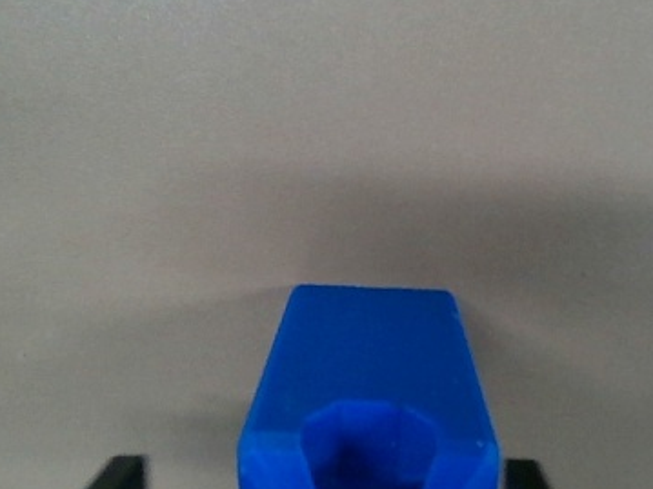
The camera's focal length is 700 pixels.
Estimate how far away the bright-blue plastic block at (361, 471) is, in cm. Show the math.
Real span: about 4.5 cm
Edge pixels: (238, 470), (497, 473)
Span in the image = sqrt((497 - 238)^2 + (473 - 470)^2) = 259 px
Distance = focal length * real span / span in the image = 700 * 4.5 / 259 = 12.2 cm
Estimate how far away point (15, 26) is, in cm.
18.1
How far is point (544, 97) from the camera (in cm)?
18.6
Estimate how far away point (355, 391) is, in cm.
13.7
